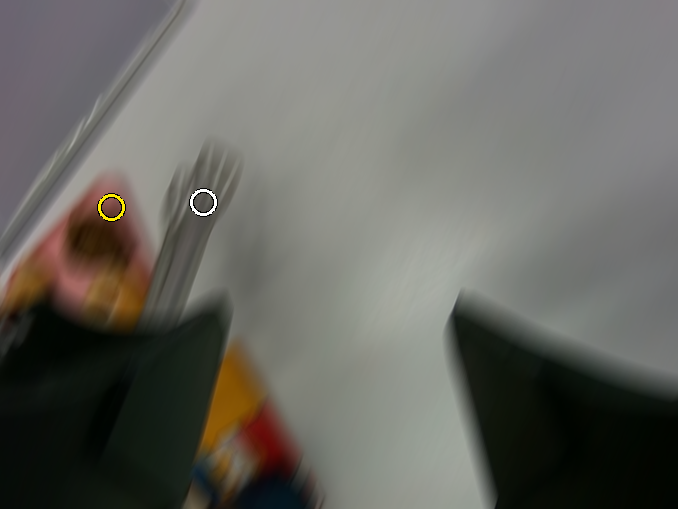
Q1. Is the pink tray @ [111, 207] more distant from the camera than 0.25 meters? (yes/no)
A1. Yes

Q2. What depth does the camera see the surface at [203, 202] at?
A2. 0.439 meters

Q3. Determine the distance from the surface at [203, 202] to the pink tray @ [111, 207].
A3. 0.173 meters

